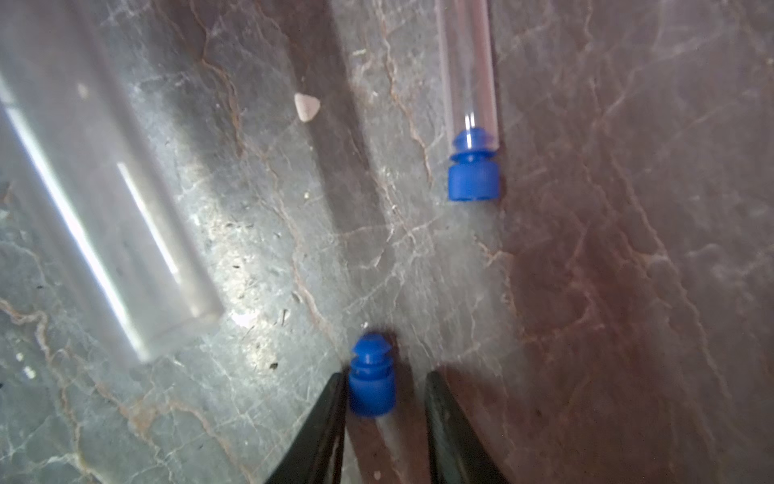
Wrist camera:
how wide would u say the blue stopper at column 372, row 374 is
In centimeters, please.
1.5 centimeters.

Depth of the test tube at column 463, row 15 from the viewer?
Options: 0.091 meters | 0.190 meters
0.091 meters

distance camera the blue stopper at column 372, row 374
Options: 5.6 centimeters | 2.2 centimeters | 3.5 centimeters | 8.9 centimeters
8.9 centimeters

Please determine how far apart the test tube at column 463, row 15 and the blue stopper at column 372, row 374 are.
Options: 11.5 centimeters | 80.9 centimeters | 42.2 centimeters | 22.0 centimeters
11.5 centimeters

